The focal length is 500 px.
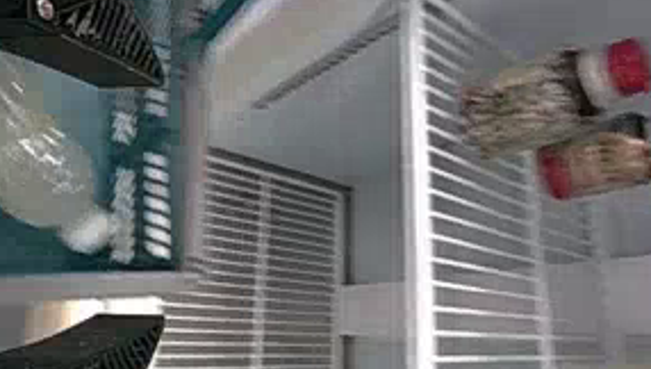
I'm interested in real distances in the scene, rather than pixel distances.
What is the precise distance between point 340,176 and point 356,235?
0.119m

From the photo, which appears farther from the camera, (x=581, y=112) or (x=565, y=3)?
(x=565, y=3)

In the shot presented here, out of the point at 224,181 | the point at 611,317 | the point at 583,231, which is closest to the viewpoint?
the point at 611,317

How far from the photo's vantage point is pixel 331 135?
0.737 metres

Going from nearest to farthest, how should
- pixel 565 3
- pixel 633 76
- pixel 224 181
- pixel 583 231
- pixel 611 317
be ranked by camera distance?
pixel 633 76 → pixel 565 3 → pixel 611 317 → pixel 583 231 → pixel 224 181

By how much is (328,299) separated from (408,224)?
22.99 inches

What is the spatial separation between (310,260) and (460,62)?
0.515 meters

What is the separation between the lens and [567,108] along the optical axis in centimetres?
33.6

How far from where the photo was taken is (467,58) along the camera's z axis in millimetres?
466

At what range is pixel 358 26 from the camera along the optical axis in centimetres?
47.2

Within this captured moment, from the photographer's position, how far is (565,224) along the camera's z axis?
590 mm

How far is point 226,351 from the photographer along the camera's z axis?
750mm

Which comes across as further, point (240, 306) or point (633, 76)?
point (240, 306)

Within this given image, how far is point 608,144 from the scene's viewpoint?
1.391ft

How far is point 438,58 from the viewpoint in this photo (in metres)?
0.423

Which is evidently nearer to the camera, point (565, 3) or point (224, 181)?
point (565, 3)

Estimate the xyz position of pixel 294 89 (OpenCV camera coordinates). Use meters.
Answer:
(-0.037, -0.113, 0.599)

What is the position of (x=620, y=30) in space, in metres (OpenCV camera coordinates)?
(0.281, -0.147, 0.469)

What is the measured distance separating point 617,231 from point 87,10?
23.69 inches

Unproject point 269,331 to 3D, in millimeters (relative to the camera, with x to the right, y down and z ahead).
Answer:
(-91, 241, 804)

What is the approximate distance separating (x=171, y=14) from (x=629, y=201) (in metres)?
0.543

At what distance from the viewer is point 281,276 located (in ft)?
2.761

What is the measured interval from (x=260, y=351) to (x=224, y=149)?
1.087ft
